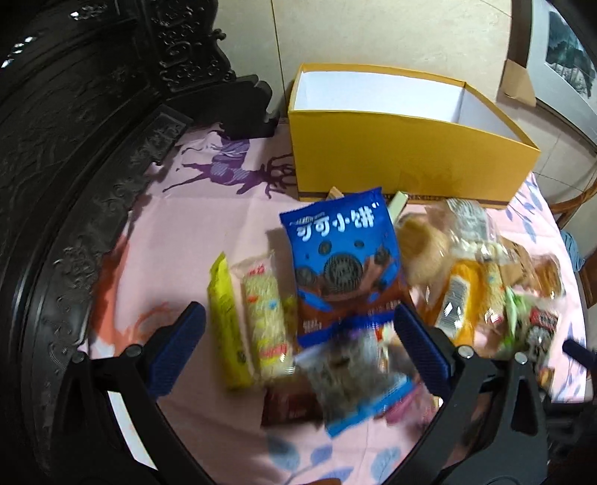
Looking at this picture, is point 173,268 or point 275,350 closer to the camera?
point 275,350

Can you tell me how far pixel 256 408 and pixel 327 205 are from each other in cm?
18.7

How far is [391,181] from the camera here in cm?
23.6

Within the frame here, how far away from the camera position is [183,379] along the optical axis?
0.169 meters

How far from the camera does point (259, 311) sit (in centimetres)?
18.4

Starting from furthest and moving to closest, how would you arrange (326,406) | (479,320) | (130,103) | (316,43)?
(316,43)
(130,103)
(479,320)
(326,406)

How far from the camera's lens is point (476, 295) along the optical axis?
0.159m

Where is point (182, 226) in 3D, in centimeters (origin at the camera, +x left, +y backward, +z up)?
(15.4, -27.7, 1.4)

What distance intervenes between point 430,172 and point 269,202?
0.643 feet

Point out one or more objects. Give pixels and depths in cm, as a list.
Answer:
- blue cookie bag (343, 261): 16.9 cm
- pink tablecloth (179, 231): 27.3 cm
- open yellow box (406, 157): 20.5 cm
- blurred small blue packet (355, 380): 13.3 cm
- yellow-green noodle pack (258, 313): 18.3 cm

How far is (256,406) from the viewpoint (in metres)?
0.155

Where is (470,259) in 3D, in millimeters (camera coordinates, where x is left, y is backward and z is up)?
(-164, -173, -21)

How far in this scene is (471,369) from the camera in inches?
2.04

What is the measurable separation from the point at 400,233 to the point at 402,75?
313 millimetres

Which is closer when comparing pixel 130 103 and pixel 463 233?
pixel 463 233

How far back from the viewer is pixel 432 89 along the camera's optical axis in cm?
30.5

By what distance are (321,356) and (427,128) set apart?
21.7 cm

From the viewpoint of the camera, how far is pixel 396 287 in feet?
0.485
